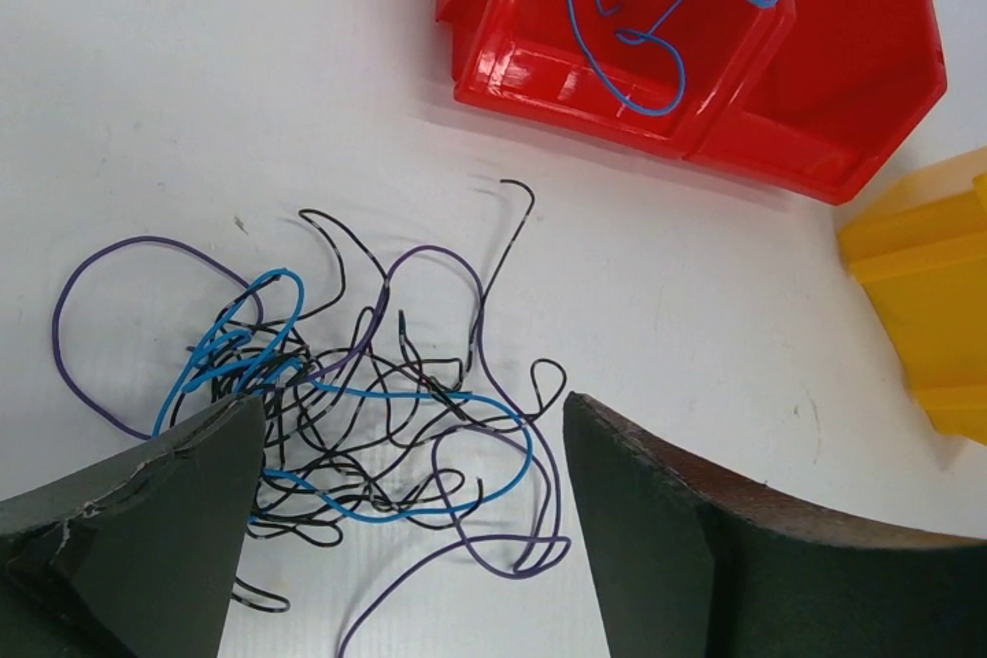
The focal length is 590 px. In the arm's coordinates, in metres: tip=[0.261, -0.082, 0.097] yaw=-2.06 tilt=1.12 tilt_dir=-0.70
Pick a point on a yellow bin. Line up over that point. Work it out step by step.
Yellow bin: at (916, 240)
Going straight down, the gripper lands at: (322, 424)
Offset right in the image ≈ 0.322 m
Offset up in the image ≈ 0.107 m
Image right, in the arm's axes = (cos(yaw), sin(yaw)) = (cos(-2.06), sin(-2.06)) = (-0.470, -0.883)
Image up, in the arm's axes = (-sin(yaw), cos(yaw)) = (0.883, -0.470)
Move = offset right * image right + offset up * image up = 0.322 * (-0.470, -0.883) + 0.107 * (0.883, -0.470) = (-0.057, -0.335) m
New position = tip + move = (0.261, -0.082) + (-0.057, -0.335) = (0.204, -0.417) m
Length of the move = sqrt((-0.057)^2 + (-0.335)^2) = 0.340 m
Lined up before moving (within 0.02 m)? 0.340 >= 0.02, so no
